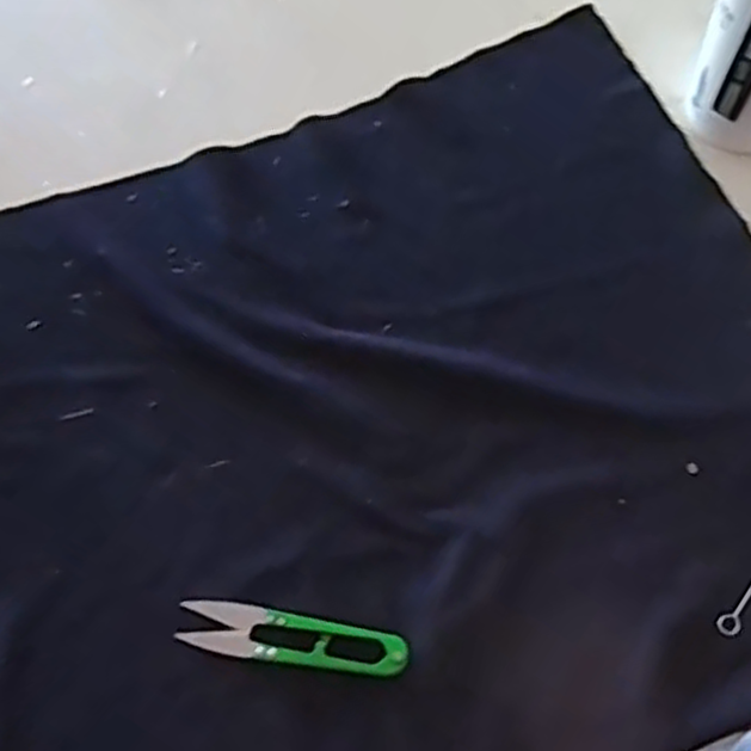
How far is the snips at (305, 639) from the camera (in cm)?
47.3
